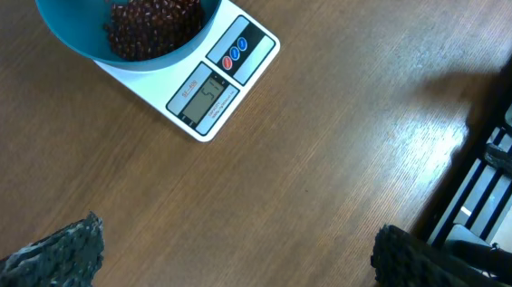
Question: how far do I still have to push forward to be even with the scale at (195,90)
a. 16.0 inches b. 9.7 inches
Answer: b.

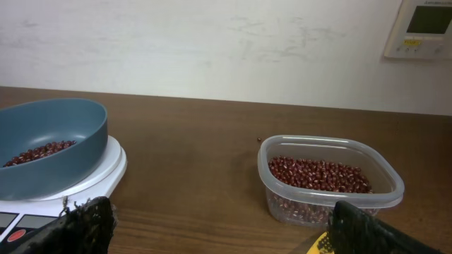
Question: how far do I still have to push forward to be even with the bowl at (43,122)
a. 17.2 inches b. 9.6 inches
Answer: b.

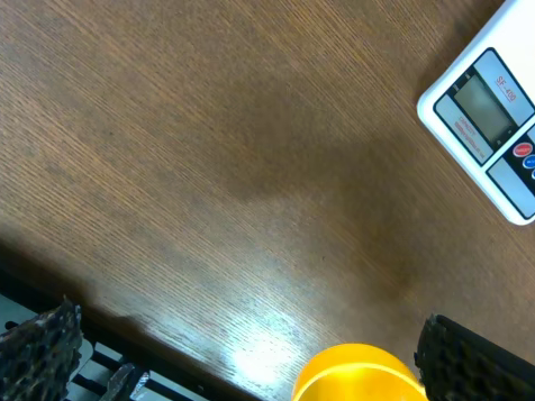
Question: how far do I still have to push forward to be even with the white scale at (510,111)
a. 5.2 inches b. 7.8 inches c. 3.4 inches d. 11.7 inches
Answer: b.

